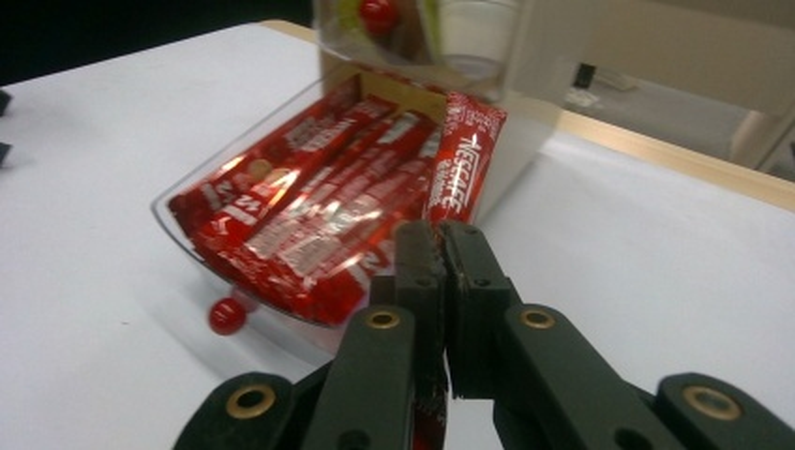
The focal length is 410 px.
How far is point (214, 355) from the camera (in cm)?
20.7
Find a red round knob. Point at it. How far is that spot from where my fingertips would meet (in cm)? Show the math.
Where the fingertips would meet: at (429, 248), depth ≈ 11.2 cm
Red round knob: at (227, 314), depth ≈ 18.2 cm
Forward = object depth - fingertip depth = 18.2 - 11.2 = 7.0 cm
Right of the fingertips ≈ -8.5 cm
Down from the fingertips ≈ 3.3 cm
Distance = sqrt(forward^2 + right^2 + down^2) = sqrt(7.0^2 + (-8.5)^2 + 3.3^2) = 11.5 cm
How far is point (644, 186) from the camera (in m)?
0.336
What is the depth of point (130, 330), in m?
0.215
